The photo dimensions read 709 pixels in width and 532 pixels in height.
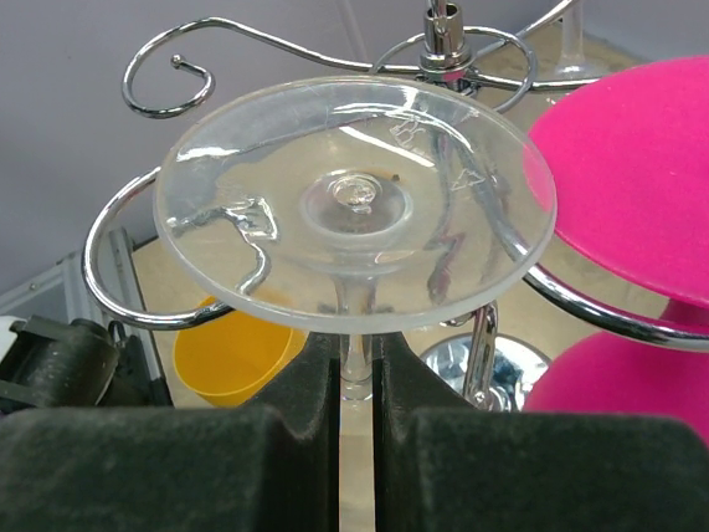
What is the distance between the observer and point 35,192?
0.597 m

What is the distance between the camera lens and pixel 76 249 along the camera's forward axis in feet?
2.192

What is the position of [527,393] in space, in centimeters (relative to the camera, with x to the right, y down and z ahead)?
(13.9, 10.3, 39.0)

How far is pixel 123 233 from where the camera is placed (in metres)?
0.676

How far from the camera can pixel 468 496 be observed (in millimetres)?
31

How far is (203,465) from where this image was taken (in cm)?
3.3

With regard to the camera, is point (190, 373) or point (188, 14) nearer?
point (190, 373)

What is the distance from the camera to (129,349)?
0.536 metres

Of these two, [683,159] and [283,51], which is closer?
[683,159]

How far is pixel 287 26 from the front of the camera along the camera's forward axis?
607mm

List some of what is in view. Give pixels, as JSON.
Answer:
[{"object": "wine glass", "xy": [354, 200]}]

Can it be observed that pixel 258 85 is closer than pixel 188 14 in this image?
No

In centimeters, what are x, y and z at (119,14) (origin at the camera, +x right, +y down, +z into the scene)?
(-25.2, -27.0, 52.3)

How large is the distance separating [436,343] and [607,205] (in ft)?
1.240

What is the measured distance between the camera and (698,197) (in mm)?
83

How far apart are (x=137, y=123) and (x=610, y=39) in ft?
2.146

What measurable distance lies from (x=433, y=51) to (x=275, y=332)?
0.225 metres

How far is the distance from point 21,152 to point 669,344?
67.0cm
